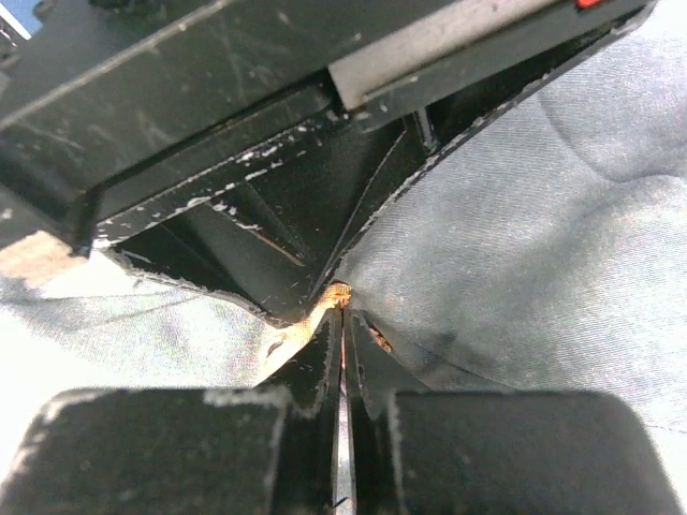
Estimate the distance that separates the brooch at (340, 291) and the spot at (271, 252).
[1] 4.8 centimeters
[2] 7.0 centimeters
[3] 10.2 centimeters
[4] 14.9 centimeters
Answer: 1
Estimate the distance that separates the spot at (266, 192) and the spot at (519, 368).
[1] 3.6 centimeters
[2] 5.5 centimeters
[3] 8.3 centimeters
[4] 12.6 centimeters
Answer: 3
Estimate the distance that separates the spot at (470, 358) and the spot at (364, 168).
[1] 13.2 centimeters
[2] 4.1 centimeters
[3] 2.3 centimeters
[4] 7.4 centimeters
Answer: 4
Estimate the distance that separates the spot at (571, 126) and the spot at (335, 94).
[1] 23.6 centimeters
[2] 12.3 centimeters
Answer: 2
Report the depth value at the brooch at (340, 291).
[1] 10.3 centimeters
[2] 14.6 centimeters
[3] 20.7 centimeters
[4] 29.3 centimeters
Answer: 2
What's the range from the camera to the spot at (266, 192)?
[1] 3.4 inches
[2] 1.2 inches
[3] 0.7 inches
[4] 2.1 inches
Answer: 1
